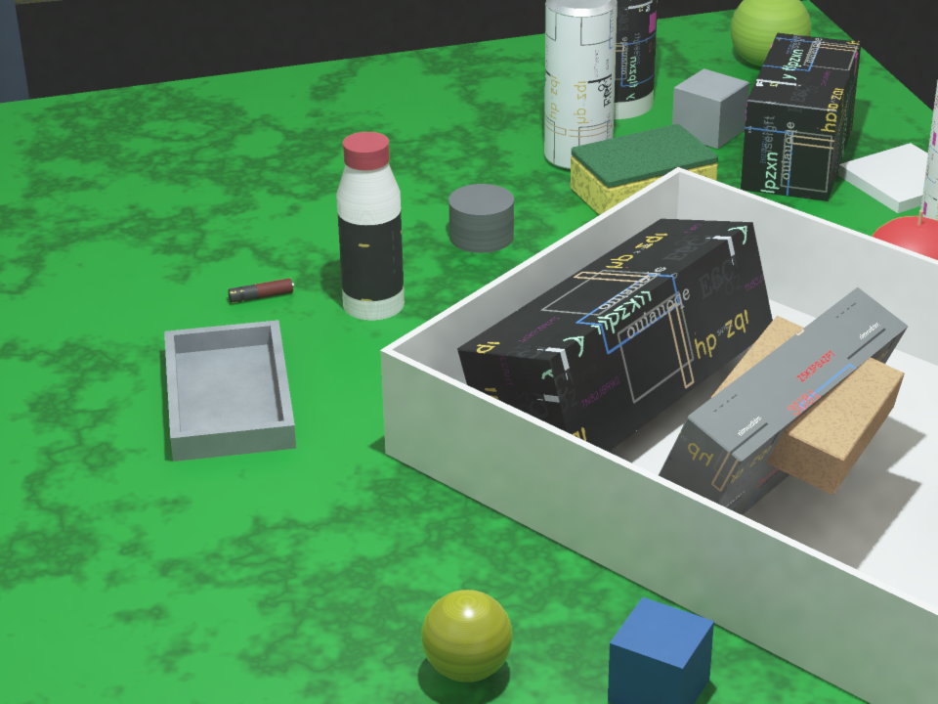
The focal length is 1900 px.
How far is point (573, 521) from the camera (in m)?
1.067
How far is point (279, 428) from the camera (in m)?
1.154
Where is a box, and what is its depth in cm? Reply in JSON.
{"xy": [774, 401], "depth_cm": 103.6}
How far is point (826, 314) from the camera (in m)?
1.096
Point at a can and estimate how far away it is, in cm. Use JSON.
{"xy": [578, 75], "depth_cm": 141.5}
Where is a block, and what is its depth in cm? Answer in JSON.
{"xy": [711, 107], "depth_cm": 147.6}
